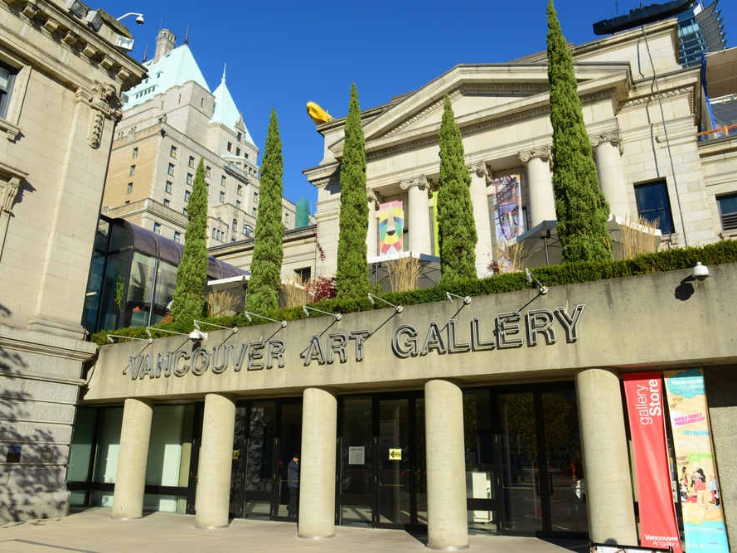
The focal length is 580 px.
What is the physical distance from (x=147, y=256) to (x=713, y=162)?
2429cm

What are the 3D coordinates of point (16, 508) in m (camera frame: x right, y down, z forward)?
(-9.55, 6.31, 15.87)

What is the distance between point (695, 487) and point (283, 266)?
83.4 ft

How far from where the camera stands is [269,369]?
15444 mm

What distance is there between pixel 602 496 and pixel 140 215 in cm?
7300

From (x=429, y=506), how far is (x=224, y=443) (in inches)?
246

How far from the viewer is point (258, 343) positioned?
620 inches

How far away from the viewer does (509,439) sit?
1441cm

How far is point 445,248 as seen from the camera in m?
15.4

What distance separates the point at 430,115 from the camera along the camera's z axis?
2918 centimetres

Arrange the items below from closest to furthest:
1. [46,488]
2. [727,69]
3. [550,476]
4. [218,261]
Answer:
[550,476] < [46,488] < [218,261] < [727,69]

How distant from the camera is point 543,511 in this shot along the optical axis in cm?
1357

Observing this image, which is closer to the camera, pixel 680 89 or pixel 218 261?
pixel 680 89

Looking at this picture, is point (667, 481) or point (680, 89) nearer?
point (667, 481)

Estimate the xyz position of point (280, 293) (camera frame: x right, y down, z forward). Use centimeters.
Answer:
(-363, 68, 2397)

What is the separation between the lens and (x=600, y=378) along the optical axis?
11.4m

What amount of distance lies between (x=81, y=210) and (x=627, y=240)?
54.7ft

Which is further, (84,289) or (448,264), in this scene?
(84,289)

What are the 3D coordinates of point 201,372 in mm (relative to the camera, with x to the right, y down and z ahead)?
(-4770, 2739, 16567)

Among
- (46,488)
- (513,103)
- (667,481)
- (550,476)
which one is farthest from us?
(513,103)

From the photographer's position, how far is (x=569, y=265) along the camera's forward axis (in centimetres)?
1236

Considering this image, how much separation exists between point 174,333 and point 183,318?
1.38m

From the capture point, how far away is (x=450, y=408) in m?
12.8
